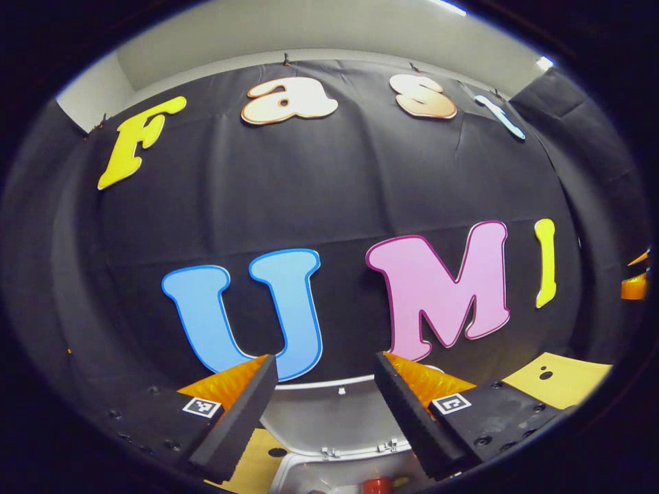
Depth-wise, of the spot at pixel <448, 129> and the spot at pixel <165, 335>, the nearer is the spot at pixel <165, 335>.
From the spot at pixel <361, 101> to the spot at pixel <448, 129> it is 245 mm.
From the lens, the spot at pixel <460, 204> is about 417 mm away.
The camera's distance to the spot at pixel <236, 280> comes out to 373 mm.
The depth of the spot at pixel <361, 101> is 450 mm.
